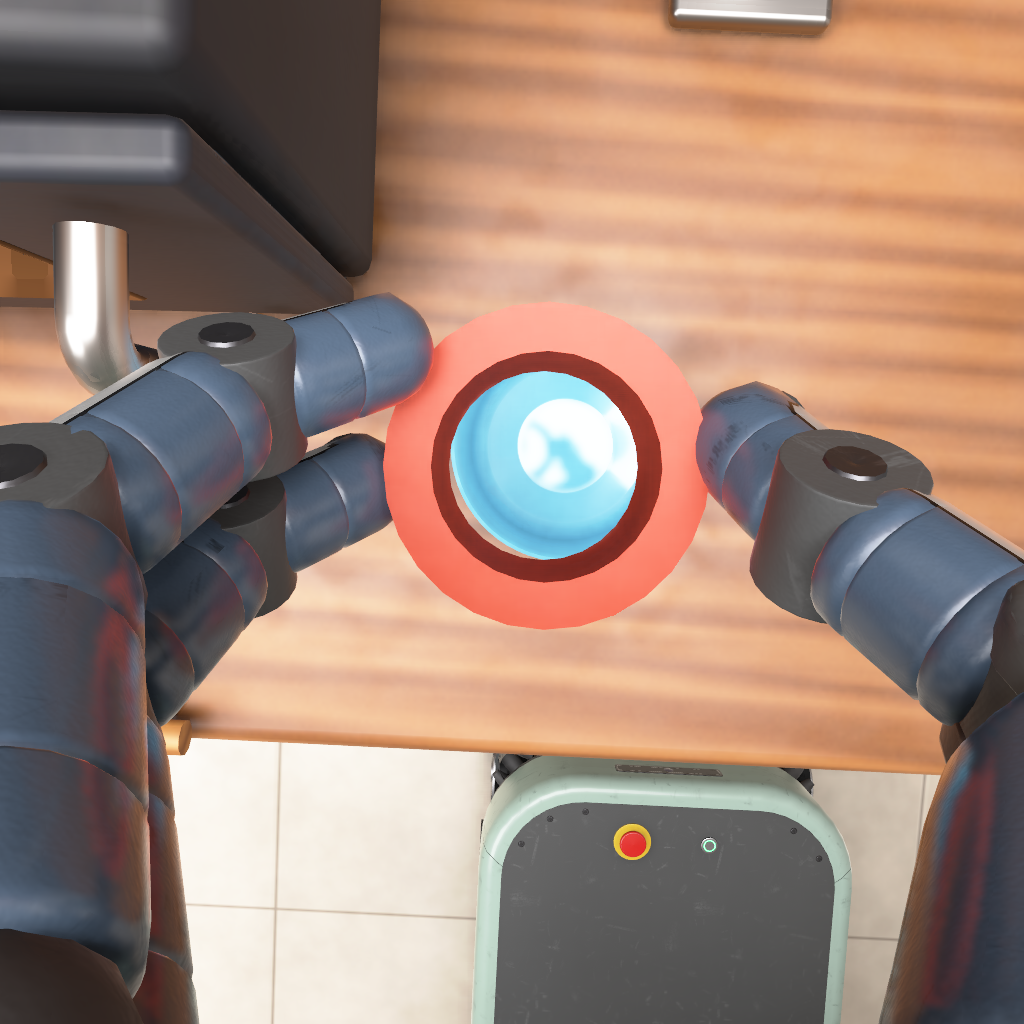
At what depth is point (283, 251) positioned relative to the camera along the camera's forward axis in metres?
0.254

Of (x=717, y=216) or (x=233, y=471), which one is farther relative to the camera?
(x=717, y=216)

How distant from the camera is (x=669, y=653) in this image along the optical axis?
1.289ft

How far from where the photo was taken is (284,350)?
10.0 cm

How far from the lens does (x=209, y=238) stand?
228 mm

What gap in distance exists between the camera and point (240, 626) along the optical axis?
0.108 metres

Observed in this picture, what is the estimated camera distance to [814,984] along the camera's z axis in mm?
1077

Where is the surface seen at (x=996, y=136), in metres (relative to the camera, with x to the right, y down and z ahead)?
(0.216, -0.168, 0.374)

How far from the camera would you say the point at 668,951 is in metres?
1.074

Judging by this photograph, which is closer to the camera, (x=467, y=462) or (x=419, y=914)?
(x=467, y=462)

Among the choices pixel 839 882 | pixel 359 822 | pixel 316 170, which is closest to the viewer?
pixel 316 170

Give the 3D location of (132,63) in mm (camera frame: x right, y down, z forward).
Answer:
(-75, -89, 166)

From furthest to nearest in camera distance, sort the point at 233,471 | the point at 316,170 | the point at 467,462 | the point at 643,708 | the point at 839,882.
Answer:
the point at 839,882, the point at 643,708, the point at 467,462, the point at 316,170, the point at 233,471

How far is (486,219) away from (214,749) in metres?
1.167

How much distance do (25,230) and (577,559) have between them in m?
0.183

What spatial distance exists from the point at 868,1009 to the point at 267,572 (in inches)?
62.72

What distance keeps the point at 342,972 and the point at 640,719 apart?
120.1 cm

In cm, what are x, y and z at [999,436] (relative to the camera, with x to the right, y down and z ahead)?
(22.4, -3.5, 38.4)

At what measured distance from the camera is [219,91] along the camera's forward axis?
0.184 metres

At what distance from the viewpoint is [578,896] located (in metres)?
1.069

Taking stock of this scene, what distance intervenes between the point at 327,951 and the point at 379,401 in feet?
4.785

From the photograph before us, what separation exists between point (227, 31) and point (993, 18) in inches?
13.80

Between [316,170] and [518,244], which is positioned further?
[518,244]
